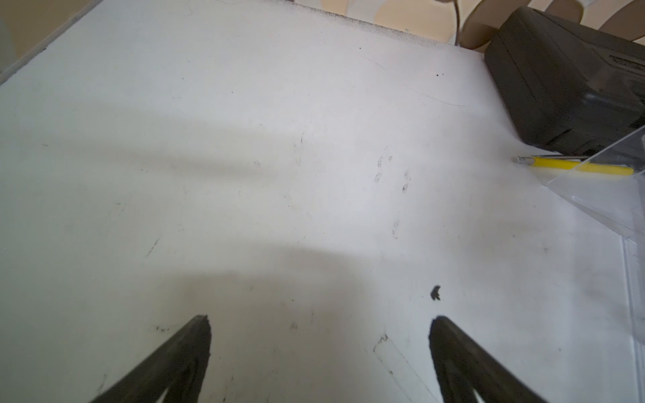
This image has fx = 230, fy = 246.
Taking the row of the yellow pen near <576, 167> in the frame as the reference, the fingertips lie below it.
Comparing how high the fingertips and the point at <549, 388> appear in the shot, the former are higher.
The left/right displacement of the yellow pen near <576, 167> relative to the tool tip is 11 in to the right.
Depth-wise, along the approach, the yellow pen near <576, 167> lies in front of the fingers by 7 in.
